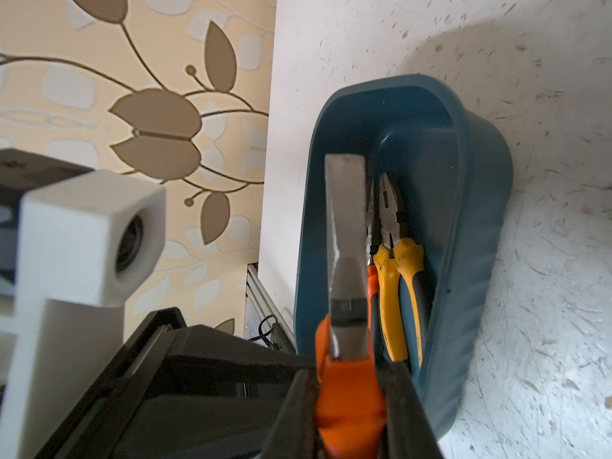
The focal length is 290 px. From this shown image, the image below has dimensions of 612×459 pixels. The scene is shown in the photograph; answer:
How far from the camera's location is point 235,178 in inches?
25.72

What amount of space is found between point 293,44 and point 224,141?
269mm

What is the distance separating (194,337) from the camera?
0.129 metres

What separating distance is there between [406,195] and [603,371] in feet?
0.486

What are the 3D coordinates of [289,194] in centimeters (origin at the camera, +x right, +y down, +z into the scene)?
(-2.2, -5.2, 46.1)

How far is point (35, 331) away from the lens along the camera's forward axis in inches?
3.45

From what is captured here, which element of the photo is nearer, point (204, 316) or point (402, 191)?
point (402, 191)

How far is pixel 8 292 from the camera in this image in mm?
87

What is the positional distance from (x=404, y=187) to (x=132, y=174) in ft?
1.765

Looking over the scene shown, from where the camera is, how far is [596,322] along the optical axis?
118 mm

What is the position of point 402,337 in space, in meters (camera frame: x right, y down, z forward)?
(0.079, 0.082, 0.223)

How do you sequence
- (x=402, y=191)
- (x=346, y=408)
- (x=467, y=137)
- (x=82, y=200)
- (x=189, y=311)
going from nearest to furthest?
(x=346, y=408), (x=82, y=200), (x=467, y=137), (x=402, y=191), (x=189, y=311)

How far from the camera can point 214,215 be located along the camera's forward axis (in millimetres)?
656

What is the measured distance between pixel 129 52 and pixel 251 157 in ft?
0.845

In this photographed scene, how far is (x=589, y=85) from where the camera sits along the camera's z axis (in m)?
0.117

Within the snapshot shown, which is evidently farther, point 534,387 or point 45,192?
point 534,387

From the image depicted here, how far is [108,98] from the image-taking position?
53.7 cm

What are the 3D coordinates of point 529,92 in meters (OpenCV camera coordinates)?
(0.123, -0.071, 0.140)

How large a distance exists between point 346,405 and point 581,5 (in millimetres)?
194

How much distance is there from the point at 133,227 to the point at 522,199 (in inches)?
7.16

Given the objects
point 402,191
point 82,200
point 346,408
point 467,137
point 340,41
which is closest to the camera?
point 346,408

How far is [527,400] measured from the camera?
0.483 feet

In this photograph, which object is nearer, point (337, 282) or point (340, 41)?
point (337, 282)
